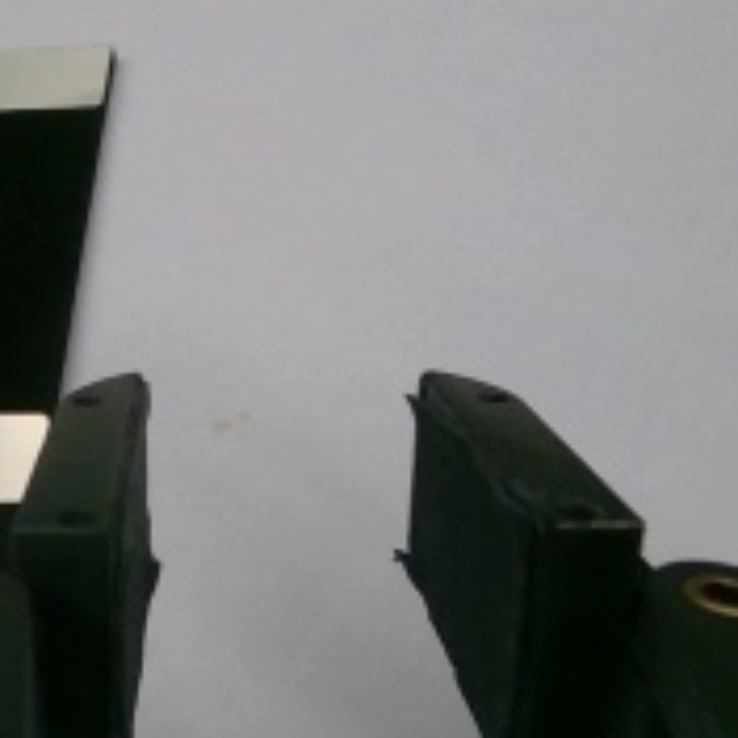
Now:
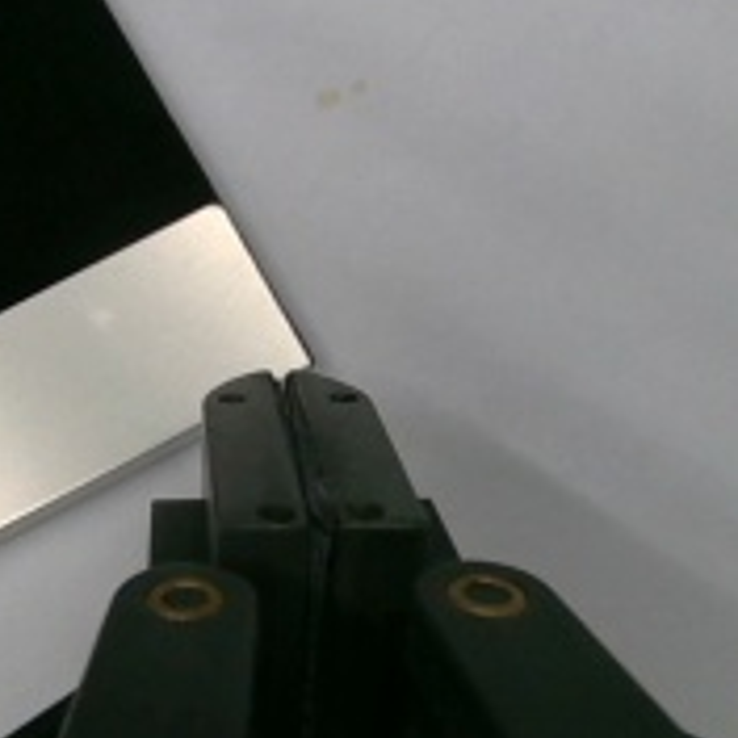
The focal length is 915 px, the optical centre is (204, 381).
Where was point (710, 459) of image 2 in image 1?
hidden
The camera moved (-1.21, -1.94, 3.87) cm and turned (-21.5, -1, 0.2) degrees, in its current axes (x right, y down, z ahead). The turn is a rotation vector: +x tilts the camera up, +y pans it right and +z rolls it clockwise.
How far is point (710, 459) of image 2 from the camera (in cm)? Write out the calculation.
In image 1: hidden, so can't triangulate
Depth ≈ 12.7 cm
